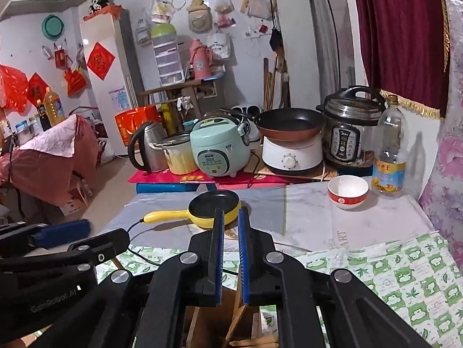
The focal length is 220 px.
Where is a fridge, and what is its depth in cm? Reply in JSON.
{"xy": [115, 93], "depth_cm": 208.8}
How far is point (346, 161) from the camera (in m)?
0.678
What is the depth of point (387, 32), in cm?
53.6
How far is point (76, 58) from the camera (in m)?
2.100
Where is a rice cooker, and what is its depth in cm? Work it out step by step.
Location: (220, 142)
Opposite edges: (220, 116), (220, 176)
Span in the image = 176 - 116 = 60 px
Physical span ≈ 22.2 cm
Distance = focal length · physical span / span in the image = 220 · 22.2 / 60 = 81.4 cm
